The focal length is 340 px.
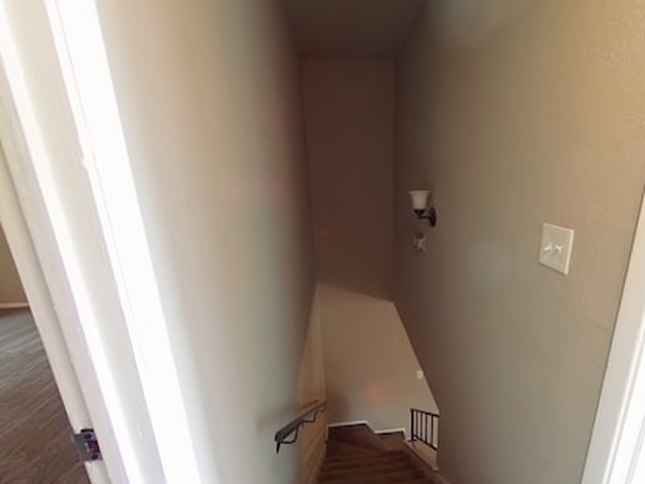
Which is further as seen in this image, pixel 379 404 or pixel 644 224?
pixel 379 404

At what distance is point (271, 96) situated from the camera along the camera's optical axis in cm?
181

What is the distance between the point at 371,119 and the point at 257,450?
3.05m

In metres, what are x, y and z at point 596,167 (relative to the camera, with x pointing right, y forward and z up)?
(0.66, 0.71, 0.18)

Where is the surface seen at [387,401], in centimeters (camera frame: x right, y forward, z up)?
(89, 417, -208)

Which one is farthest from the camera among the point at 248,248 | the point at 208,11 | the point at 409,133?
the point at 409,133

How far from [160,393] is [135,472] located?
0.50 feet

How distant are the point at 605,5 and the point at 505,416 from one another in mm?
1295

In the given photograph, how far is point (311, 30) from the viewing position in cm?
274

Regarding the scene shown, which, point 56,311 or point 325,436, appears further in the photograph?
point 325,436

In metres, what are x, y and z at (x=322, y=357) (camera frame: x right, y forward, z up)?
(0.06, 3.98, -1.39)

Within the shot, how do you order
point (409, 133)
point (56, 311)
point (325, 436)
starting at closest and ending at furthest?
1. point (56, 311)
2. point (409, 133)
3. point (325, 436)

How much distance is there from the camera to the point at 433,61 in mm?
1964

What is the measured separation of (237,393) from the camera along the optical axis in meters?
1.00

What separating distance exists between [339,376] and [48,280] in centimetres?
393

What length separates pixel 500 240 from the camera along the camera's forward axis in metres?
1.15

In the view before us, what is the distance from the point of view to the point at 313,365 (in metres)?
3.06

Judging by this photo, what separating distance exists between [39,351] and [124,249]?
3.35 m

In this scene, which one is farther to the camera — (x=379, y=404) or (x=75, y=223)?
(x=379, y=404)

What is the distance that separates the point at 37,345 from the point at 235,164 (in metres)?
3.17

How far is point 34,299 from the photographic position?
589 millimetres

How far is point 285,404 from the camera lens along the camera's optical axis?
168cm

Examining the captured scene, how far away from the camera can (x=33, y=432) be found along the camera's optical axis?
207cm
